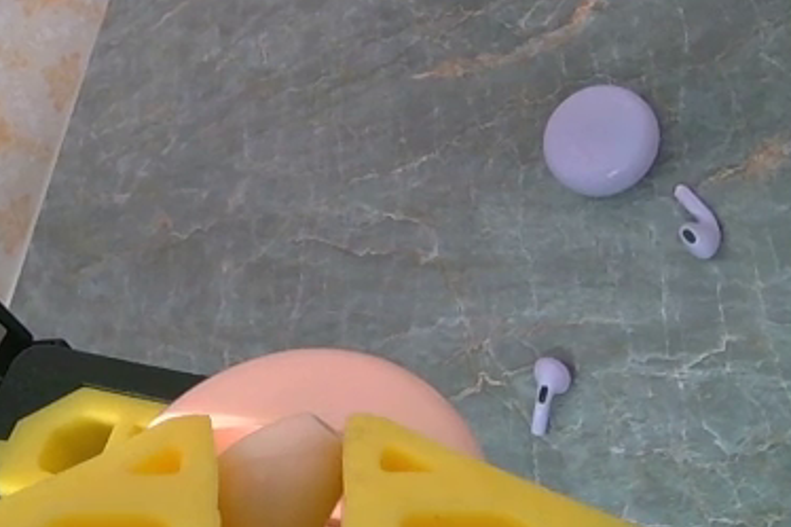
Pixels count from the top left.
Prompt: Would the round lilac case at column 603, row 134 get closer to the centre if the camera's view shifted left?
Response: no

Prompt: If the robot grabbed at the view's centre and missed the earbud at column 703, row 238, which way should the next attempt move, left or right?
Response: right

